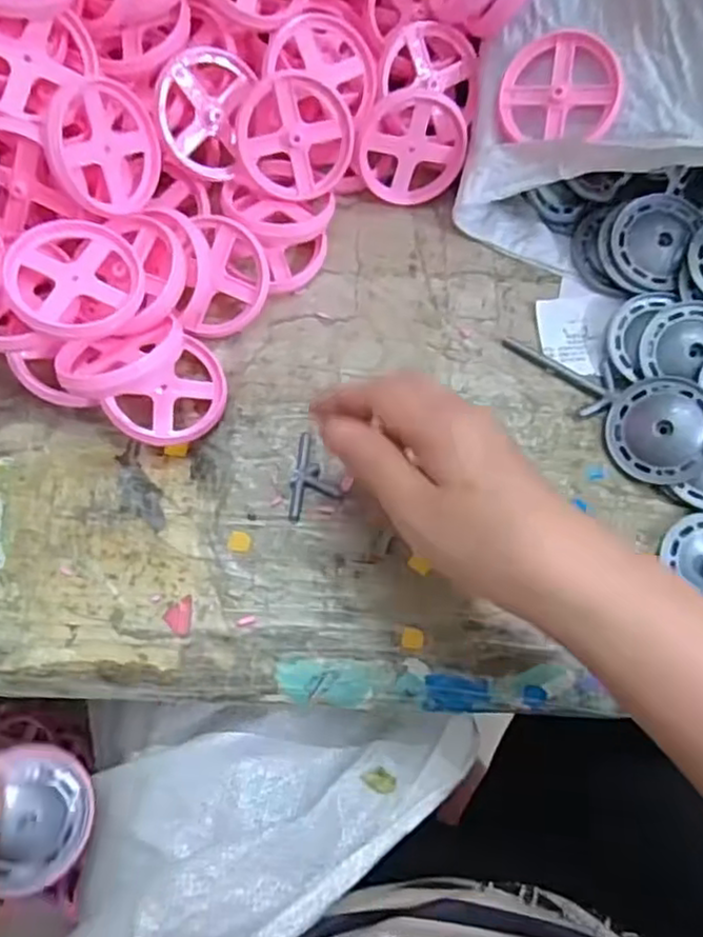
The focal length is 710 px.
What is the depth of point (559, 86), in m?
0.381
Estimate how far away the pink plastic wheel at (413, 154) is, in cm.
40.3
